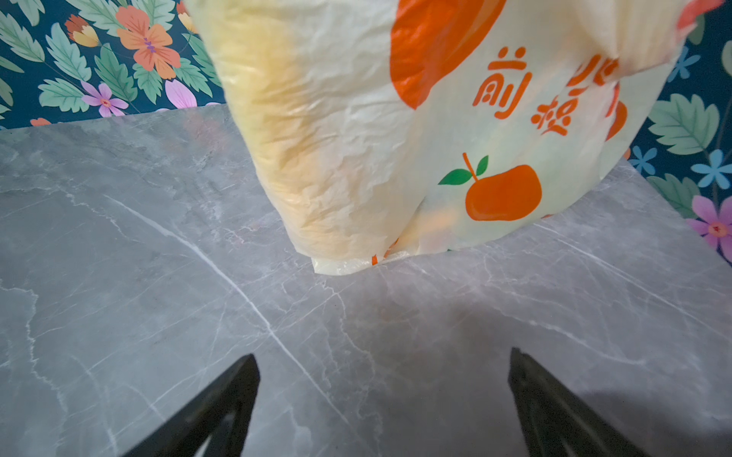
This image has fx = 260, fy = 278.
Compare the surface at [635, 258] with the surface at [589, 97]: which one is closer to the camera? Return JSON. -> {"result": "surface at [589, 97]"}
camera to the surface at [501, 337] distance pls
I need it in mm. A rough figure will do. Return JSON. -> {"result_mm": 162}
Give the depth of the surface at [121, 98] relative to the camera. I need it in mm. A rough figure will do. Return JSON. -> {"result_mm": 401}
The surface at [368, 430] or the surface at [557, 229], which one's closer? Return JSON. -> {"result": "surface at [368, 430]"}
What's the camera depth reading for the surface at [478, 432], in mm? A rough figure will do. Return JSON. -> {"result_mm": 136}
